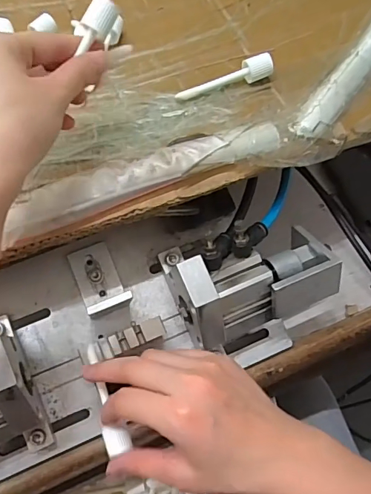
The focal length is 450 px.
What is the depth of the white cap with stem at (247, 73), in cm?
36.8
